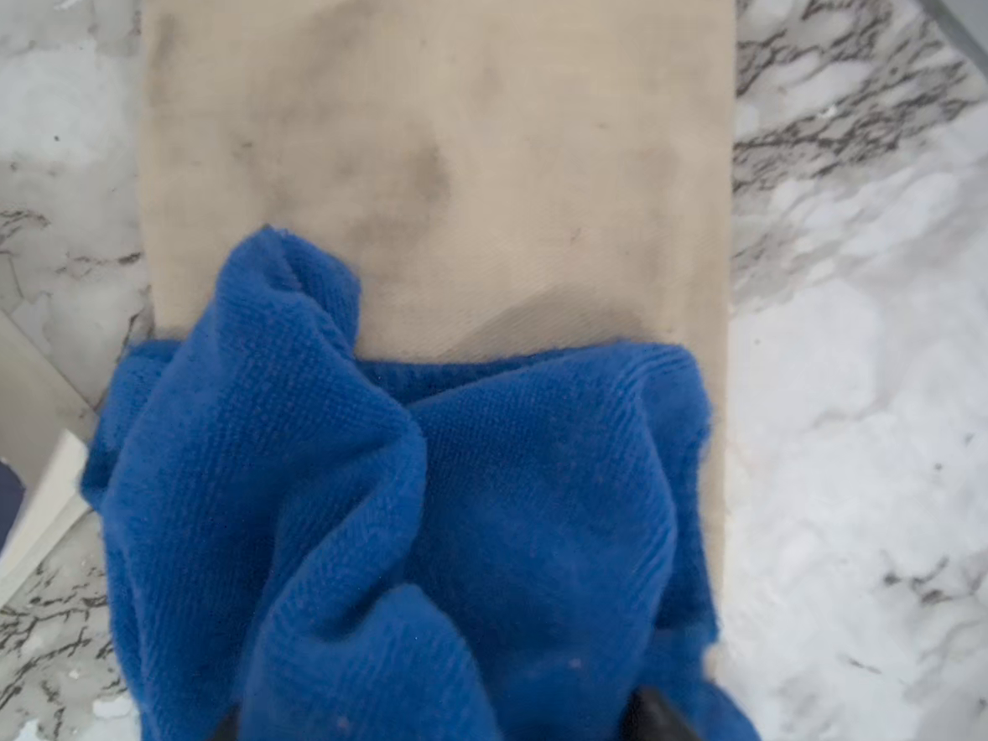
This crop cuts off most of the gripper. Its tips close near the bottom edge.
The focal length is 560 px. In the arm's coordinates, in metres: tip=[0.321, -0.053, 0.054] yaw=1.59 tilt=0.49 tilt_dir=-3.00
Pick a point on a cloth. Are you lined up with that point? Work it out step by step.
Cloth: at (443, 89)
Spot straight below the gripper: (448, 626)
Gap right in the image ≈ -0.002 m
Gap up in the image ≈ 0.116 m
Image right, in the arm's axes = (cos(yaw), sin(yaw)) = (cos(1.59), sin(1.59)) = (-0.019, 1.000)
Image up, in the arm's axes = (-sin(yaw), cos(yaw)) = (-1.000, -0.019)
Move = gap right · image right + gap up · image up = -0.002 · (-0.019, 1.000) + 0.116 · (-1.000, -0.019) = (-0.116, -0.004) m
Goal = tip + move = (0.321, -0.053) + (-0.116, -0.004) = (0.205, -0.057) m
Length of the move = √((-0.116)² + (-0.004)²) = 0.116 m
Lined up (within 0.02 m)? 0.116 ≥ 0.02, so no
